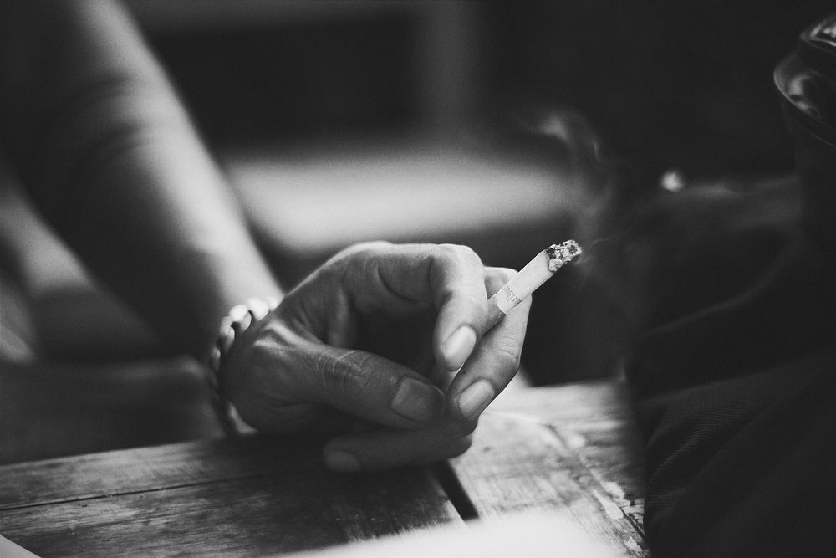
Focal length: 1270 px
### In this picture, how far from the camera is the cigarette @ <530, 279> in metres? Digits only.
0.543

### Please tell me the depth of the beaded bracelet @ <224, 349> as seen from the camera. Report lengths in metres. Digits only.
0.601

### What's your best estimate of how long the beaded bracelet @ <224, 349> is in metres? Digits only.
0.063

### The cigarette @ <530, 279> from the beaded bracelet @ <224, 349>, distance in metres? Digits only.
0.155

